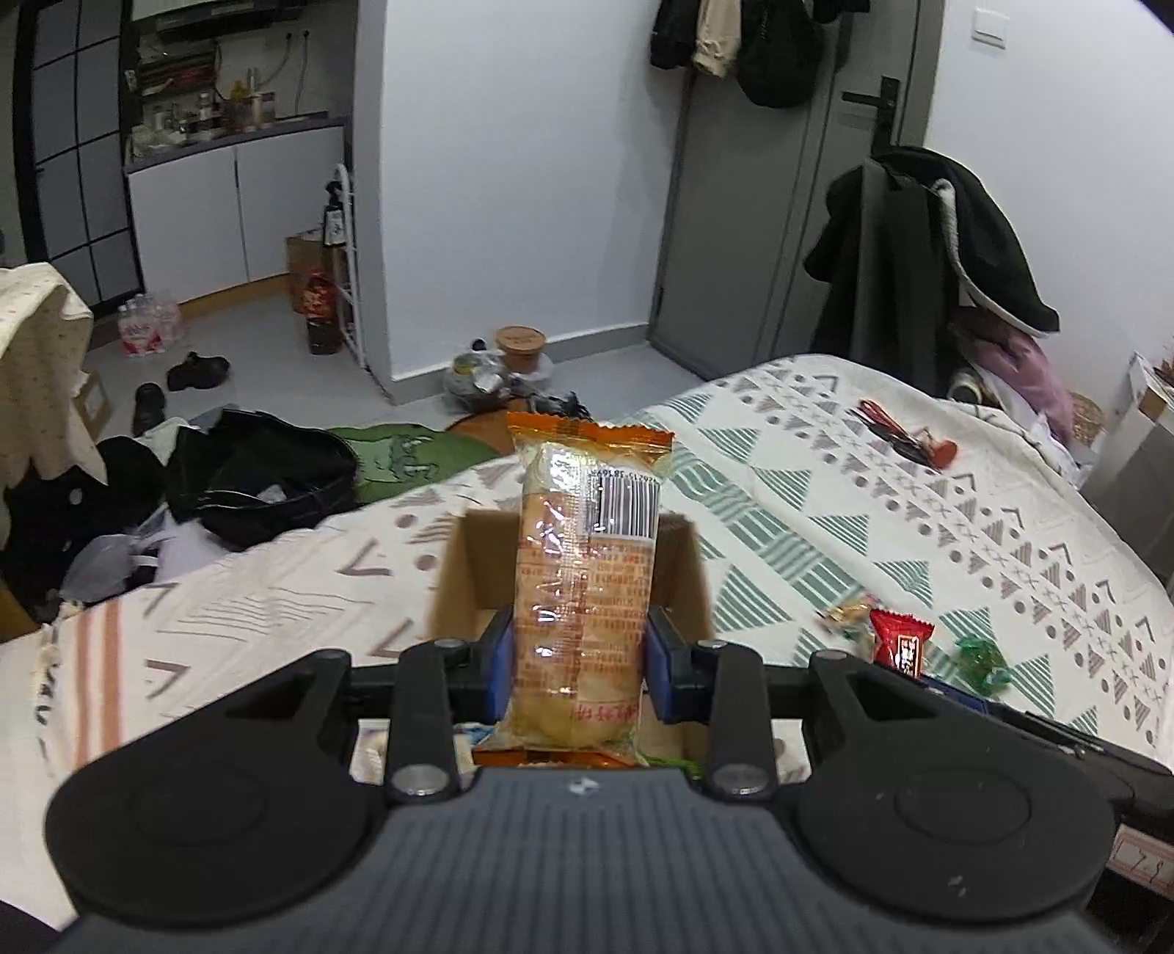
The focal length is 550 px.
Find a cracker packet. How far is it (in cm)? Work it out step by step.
Location: (593, 481)
Endpoints: (556, 750), (590, 421)
Apparent size = √((590 - 556)² + (750 - 421)²) = 331 px
True size ≈ 8.5 cm
Depth = focal length · true size / apparent size = 550 · 8.5 / 331 = 14.1 cm
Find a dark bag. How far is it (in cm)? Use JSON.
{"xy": [780, 54], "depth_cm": 90.9}
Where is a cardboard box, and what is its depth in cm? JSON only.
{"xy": [475, 584], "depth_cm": 36.8}
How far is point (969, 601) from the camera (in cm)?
40.5
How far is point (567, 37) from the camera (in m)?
1.006
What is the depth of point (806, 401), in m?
0.652
